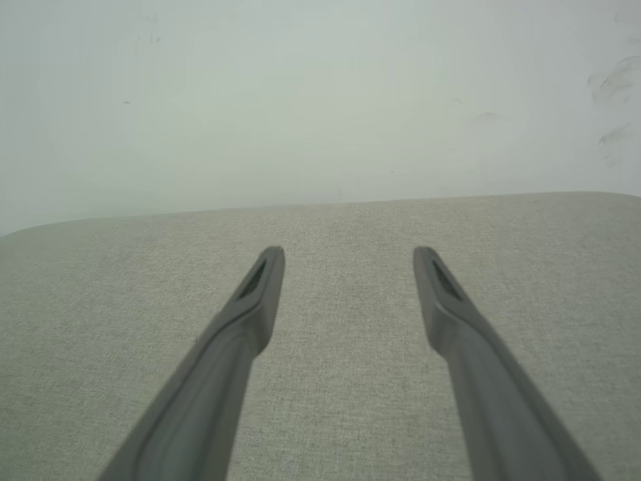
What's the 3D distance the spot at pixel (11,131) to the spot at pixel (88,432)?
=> It comes to 0.778 m.
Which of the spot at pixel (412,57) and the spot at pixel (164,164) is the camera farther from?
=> Probably the spot at pixel (164,164).
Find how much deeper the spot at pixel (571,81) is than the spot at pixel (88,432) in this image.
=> Around 0.222 m, I think.
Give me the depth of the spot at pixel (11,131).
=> Around 0.713 m.
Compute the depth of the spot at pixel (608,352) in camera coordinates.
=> 0.218 m from the camera.
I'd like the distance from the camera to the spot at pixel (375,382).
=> It's about 0.232 m away.
